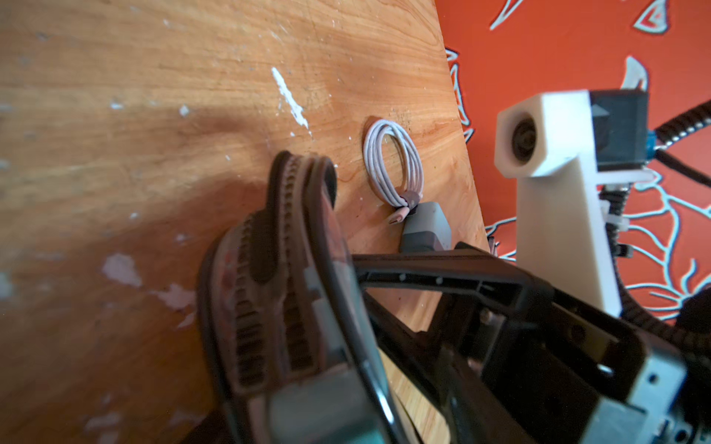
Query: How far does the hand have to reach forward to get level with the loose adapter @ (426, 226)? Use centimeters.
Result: 9.4 cm
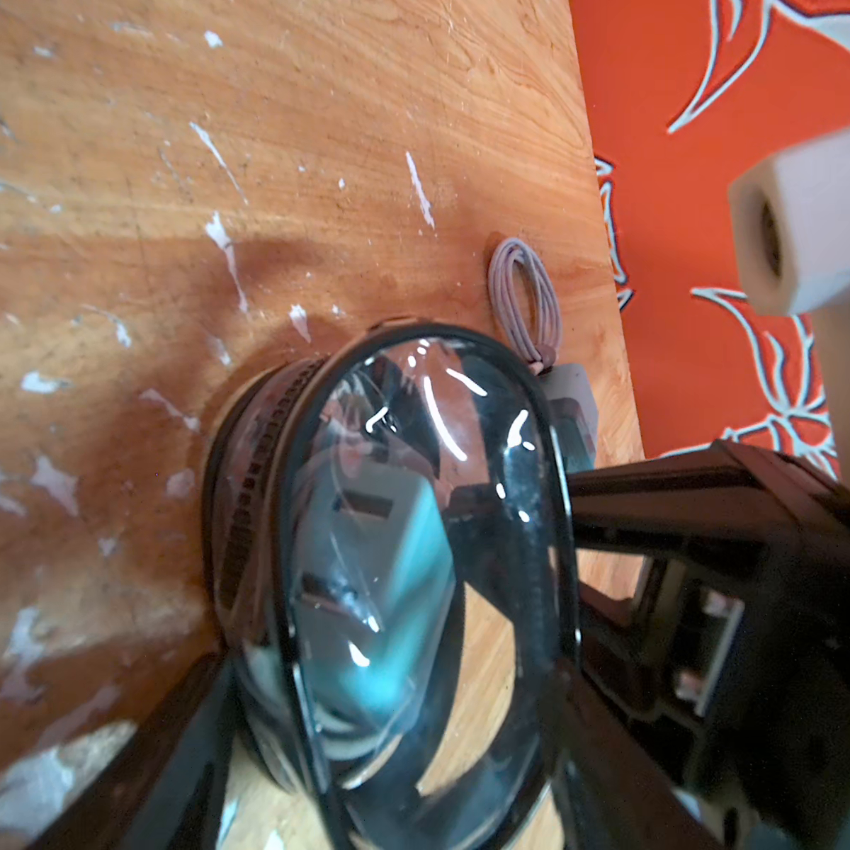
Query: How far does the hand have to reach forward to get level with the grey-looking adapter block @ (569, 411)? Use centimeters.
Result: 14.7 cm
